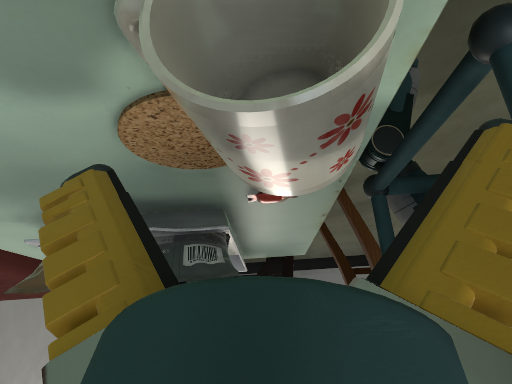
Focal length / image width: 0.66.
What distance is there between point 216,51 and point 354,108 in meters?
0.076

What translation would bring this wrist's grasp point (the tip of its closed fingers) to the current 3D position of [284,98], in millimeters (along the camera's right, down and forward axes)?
(-2, -20, -32)

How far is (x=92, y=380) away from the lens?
1.84 inches

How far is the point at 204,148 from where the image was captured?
0.252 meters

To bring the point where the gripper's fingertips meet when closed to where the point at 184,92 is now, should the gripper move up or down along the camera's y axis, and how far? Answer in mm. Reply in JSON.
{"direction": "up", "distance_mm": 23}

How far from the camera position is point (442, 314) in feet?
0.181

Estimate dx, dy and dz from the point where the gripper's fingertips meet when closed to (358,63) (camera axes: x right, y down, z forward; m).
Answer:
(0.016, -0.028, -0.033)

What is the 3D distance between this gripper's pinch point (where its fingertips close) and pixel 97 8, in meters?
0.109

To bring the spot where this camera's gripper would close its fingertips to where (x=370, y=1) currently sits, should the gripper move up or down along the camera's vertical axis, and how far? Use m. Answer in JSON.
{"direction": "up", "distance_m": 0.059}

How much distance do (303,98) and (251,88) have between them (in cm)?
10.4

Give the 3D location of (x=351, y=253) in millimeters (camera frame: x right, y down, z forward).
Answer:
(799, 515, 2851)

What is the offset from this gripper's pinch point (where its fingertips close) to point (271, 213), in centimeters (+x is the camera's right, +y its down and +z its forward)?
(1.1, 3.2, 32.0)

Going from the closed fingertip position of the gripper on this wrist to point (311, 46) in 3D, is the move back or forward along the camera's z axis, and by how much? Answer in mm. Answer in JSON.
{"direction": "forward", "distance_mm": 44}

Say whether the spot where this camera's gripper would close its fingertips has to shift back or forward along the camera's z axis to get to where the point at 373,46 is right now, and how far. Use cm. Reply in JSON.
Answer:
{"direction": "back", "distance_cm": 3.2}

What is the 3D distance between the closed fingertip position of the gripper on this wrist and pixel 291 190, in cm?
3.6

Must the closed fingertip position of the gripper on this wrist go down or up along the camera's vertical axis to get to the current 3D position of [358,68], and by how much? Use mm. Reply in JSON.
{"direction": "up", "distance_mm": 27}

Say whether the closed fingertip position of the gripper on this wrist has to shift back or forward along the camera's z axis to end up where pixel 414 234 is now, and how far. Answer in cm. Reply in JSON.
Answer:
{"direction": "back", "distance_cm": 4.6}

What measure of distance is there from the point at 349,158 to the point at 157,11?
3.64 inches

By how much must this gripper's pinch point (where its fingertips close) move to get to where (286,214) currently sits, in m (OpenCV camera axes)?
(0.031, 0.033, 0.329)

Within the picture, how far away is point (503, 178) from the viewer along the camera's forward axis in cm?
7.6
